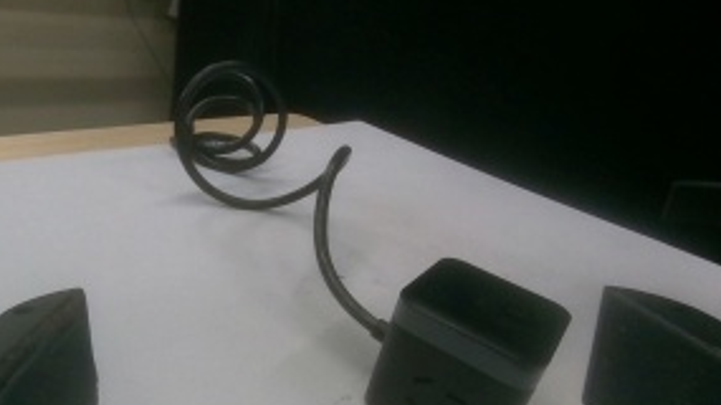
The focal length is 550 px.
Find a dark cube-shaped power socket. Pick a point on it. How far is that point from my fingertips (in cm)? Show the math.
Where the fingertips would meet: at (332, 312), depth: about 11.4 cm
Dark cube-shaped power socket: at (474, 335), depth: about 20.0 cm
Ahead = object depth - fingertip depth = 20.0 - 11.4 = 8.6 cm
Right of the fingertips: about 5.9 cm
Down from the fingertips: about 1.4 cm
Distance = sqrt(ahead^2 + right^2 + down^2) = sqrt(8.6^2 + 5.9^2 + 1.4^2) = 10.5 cm
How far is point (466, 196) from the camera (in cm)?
50.6
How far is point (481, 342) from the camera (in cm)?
19.8
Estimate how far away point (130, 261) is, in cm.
30.1
